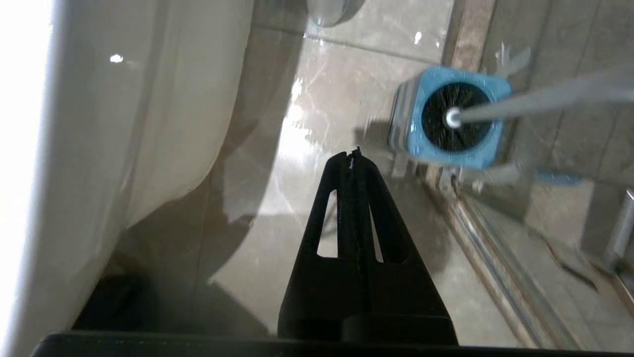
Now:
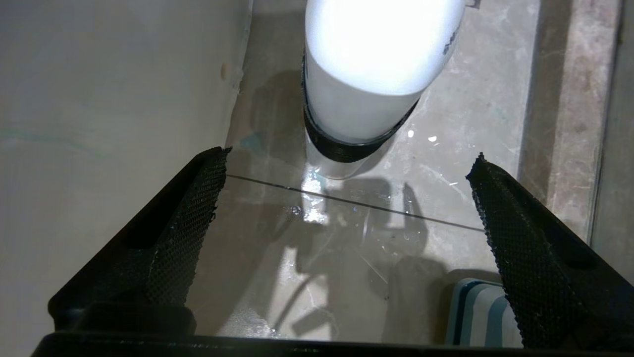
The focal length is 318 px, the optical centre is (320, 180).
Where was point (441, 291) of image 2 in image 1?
[393, 95]
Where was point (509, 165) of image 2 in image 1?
[445, 16]
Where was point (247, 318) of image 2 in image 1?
[274, 117]
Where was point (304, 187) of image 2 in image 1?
[306, 33]
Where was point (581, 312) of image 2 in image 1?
on the gripper
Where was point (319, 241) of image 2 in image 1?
[317, 68]
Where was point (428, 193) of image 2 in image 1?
[387, 35]
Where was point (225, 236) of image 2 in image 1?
[258, 66]
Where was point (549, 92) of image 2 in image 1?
out of view
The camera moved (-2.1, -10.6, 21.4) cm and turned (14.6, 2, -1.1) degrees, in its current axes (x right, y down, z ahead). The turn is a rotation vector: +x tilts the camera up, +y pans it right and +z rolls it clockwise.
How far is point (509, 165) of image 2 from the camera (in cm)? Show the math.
In image 1: (445, 16)
Lens distortion: small
With the camera's turn undone = (445, 16) rotated by (-14.6, -2, 1.1) degrees = (424, 112)
Shift in x = 424 - 509 = -85 px
Pixels from centre = 424 - 320 = 104 px
Depth = (focal length * move right - pixels from centre * move ahead) / shift = (318 * (-2.1) - 104 * 21.4) / (-85) = (-667.8 - 2225.6) / (-85) = -2893.4 / (-85) = 34.0 cm
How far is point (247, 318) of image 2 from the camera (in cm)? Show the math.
In image 1: (274, 117)
Lens distortion: small
With the camera's turn undone = (274, 117) rotated by (-14.6, -2, 1.1) degrees = (264, 198)
Shift in y = 198 - 318 = -120 px
Pixels from centre = 198 - 180 = 18 px
Depth = (focal length * move down - pixels from centre * move ahead) / shift = (318 * (-10.6) - 18 * 21.4) / (-120) = (-3370.8 - 385.2) / (-120) = -3756 / (-120) = 31.3 cm
